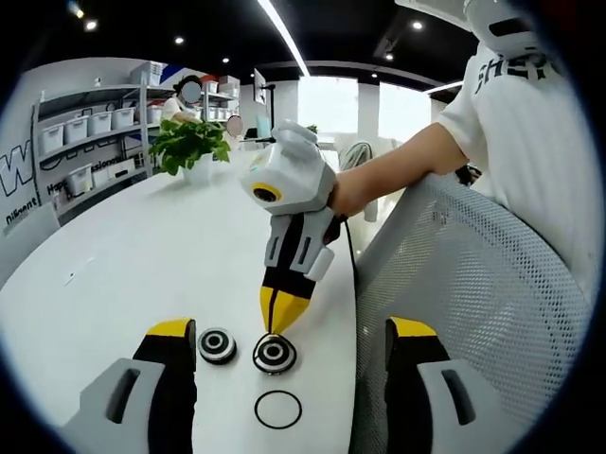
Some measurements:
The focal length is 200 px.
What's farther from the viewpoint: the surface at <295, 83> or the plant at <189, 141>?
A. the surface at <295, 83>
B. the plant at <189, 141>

A

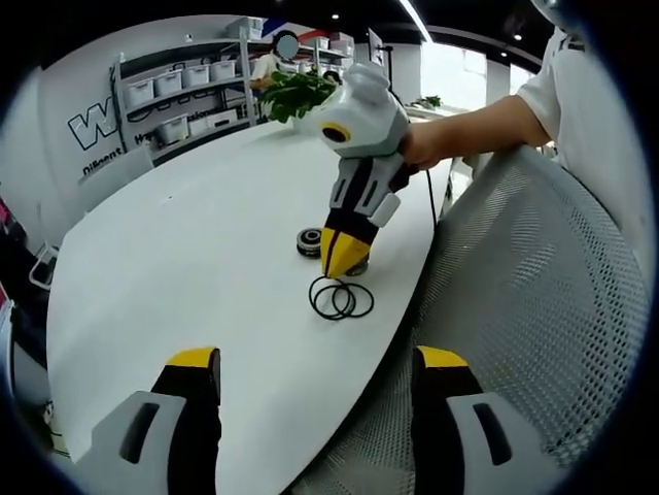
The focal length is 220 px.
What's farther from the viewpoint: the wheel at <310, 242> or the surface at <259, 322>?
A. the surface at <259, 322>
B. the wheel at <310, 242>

B

